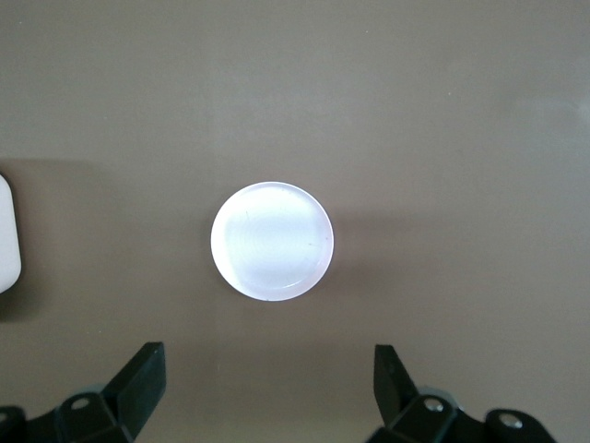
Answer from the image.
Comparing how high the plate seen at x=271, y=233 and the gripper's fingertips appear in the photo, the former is higher.
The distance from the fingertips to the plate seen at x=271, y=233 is 15 in.
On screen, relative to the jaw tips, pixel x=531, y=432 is lower.
